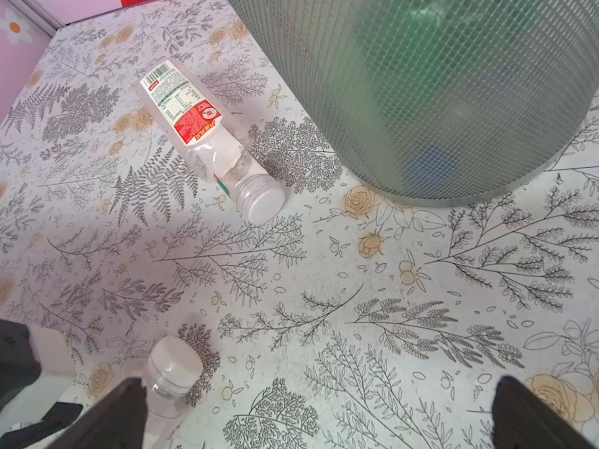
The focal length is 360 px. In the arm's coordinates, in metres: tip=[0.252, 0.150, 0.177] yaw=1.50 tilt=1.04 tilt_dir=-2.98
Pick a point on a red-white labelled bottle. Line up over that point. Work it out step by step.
Red-white labelled bottle: pixel (190, 117)
Where the gripper would land: (411, 411)
Gap right in the picture ≈ -0.164 m
Gap up in the picture ≈ 0.227 m
Picture right, in the arm's axes = (cos(yaw), sin(yaw)) = (cos(1.50), sin(1.50)) = (0.071, 0.997)
Picture up, in the arm's axes = (-sin(yaw), cos(yaw)) = (-0.997, 0.071)
Move = gap right * picture right + gap up * picture up = -0.164 * (0.071, 0.997) + 0.227 * (-0.997, 0.071) = (-0.238, -0.147) m
Goal = tip + move = (0.252, 0.150) + (-0.238, -0.147) = (0.014, 0.003) m
Distance to move = sqrt((-0.238)^2 + (-0.147)^2) = 0.280 m
Lined up already (within 0.02 m)? 0.280 >= 0.02, so no
